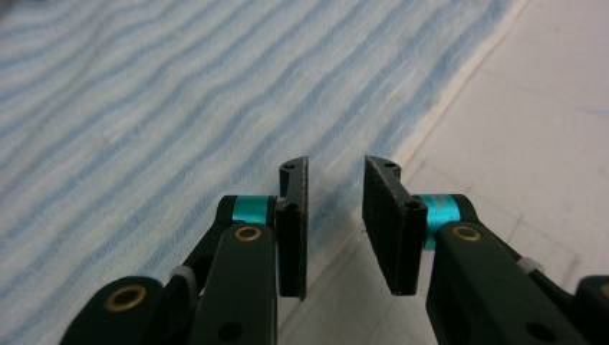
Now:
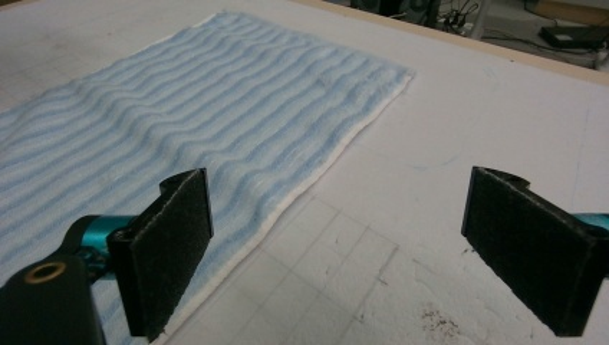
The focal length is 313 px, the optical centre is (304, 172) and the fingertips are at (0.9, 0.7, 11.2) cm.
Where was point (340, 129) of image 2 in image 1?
[457, 50]
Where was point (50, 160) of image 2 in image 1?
[27, 108]
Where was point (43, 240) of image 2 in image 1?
[20, 240]
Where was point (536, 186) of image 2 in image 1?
out of view
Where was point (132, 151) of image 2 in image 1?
[134, 92]
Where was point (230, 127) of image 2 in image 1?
[279, 45]
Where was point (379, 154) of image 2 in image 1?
[525, 91]
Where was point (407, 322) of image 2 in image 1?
out of view
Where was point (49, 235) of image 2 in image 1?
[28, 231]
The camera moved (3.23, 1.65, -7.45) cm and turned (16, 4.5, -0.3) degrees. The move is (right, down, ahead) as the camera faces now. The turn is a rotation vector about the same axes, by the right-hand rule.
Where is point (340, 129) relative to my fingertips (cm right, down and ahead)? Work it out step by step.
Match in image 1: (457, 50)
Lens distortion: small
Corrected for the turn = (457, 50) rotated by (-16, -4.5, 0.3) degrees = (419, 146)
Parallax in x = 419 - 340 = 79 px
Pixels from centre = 419 - 304 = 115 px
Depth = (focal length * move right - pixels from centre * move ahead) / parallax = (313 * 3.23 - 115 * (-7.45)) / 79 = (1010.99 - (-856.75)) / 79 = 1867.74 / 79 = 23.6 cm
Right of the camera = (x - centre x) * depth / focal length = (340 - 304) * 23.6 / 313 = 2.7 cm
Down from the camera = (y - centre y) * depth / focal length = (129 - 172) * 23.6 / 313 = -3.2 cm
From the fingertips = (right, down, depth) - fingertips = (2.7, -3.2, 23.6) - (0.9, 0.7, 11.2) = (1.8, -3.9, 12.4) cm
Between the fingers? no
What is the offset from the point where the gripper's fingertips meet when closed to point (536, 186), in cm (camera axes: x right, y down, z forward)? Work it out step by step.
Match in image 1: out of view, so can't triangulate
Depth: about 20.3 cm
Right of the camera: about 15.2 cm
Down from the camera: about 0.9 cm
From the fingertips = (right, down, depth) - fingertips = (15.2, 0.9, 20.3) - (0.9, 0.7, 11.2) = (14.3, 0.2, 9.1) cm
Between the fingers? no
